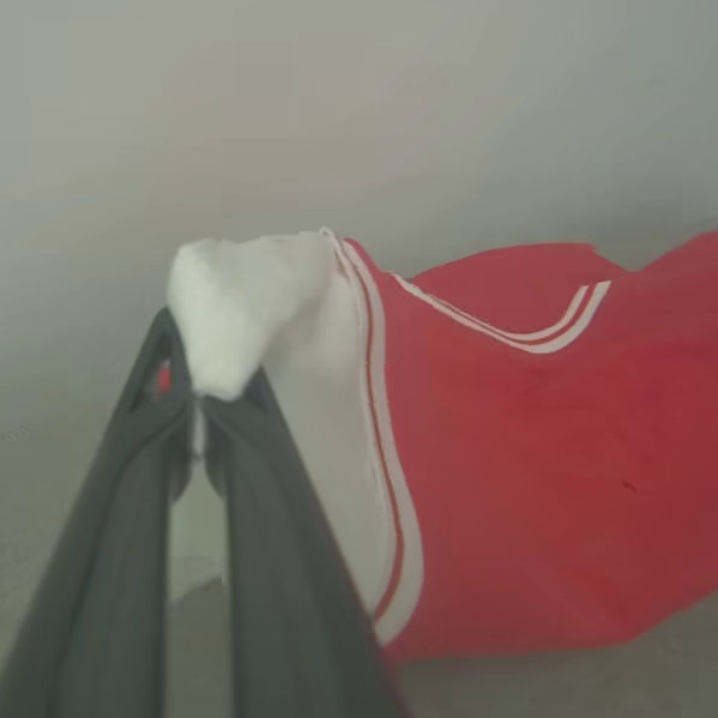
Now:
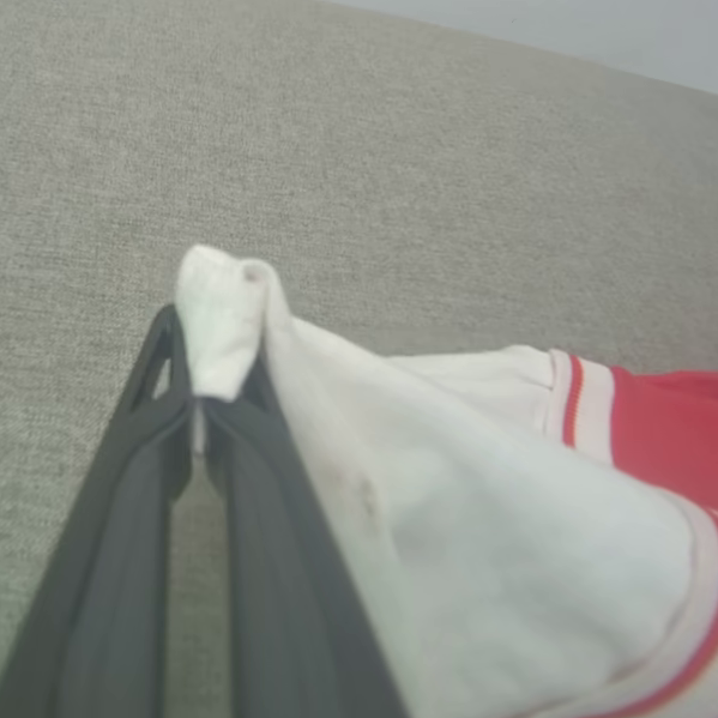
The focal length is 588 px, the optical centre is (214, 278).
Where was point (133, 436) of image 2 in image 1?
on the gripper
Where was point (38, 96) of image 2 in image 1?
out of view
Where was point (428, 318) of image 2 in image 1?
out of view
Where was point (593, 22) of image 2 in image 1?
[547, 219]
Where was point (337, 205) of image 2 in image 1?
out of view
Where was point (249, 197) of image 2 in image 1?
out of view
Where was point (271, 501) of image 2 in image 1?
on the gripper
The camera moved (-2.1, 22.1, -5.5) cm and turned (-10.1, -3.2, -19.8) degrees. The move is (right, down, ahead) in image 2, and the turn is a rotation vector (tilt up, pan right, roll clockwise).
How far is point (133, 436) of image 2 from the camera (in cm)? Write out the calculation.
Same point in image 1: it moves with the camera, so can't triangulate
Depth ≈ 7.3 cm
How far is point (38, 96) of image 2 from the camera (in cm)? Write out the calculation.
Same point in image 1: out of view, so can't triangulate
Depth ≈ 22.8 cm
